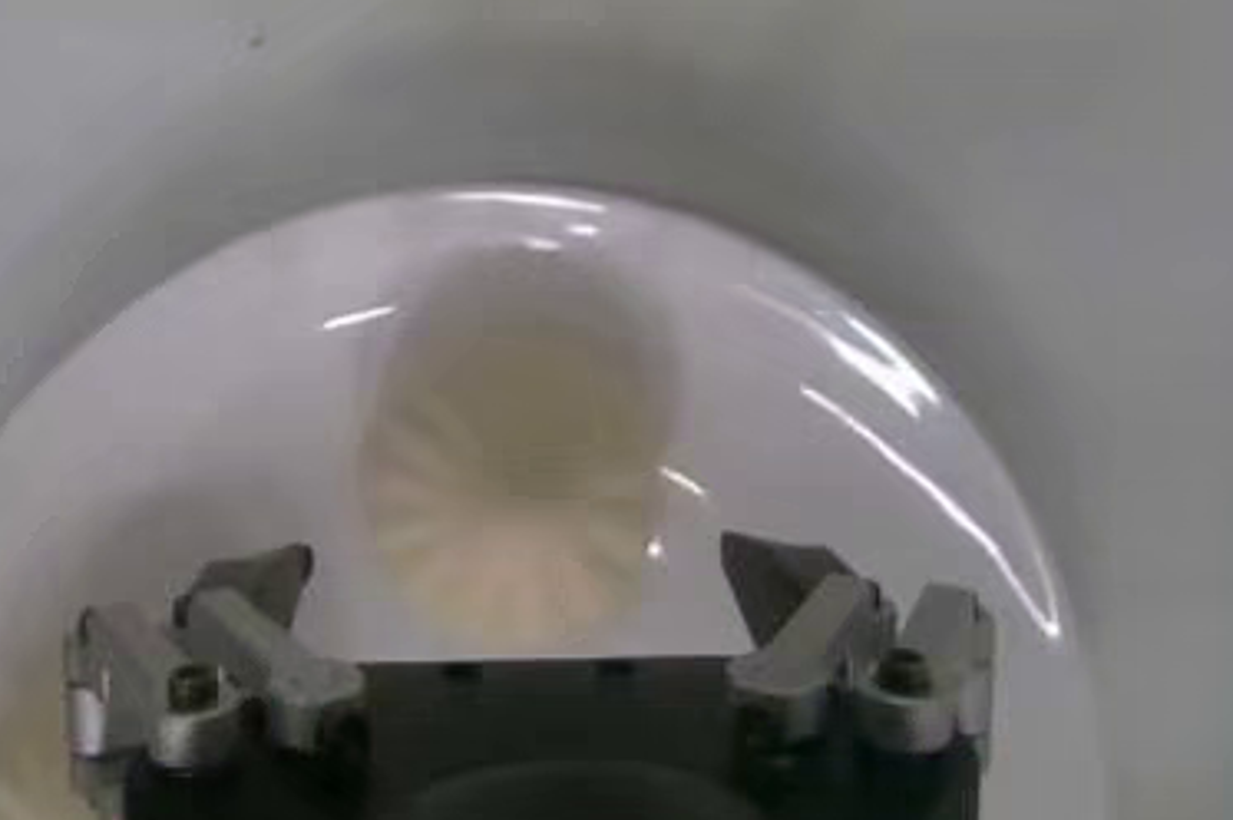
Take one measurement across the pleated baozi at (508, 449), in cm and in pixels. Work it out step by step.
Physical size ~ 7.5 cm
Edges: (365, 438), (661, 462)
Apparent size = sqrt((661 - 365)**2 + (462 - 438)**2) = 297 px
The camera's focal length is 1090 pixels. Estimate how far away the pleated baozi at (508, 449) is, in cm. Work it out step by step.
Depth = focal length * physical size / apparent size = 1090 * 7.5 / 297 = 27.5 cm
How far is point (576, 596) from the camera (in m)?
0.263
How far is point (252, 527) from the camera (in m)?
0.292
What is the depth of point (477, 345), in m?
0.282
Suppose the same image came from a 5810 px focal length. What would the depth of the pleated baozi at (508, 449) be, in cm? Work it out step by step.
Depth = focal length * physical size / apparent size = 5810 * 7.5 / 297 = 146.7 cm
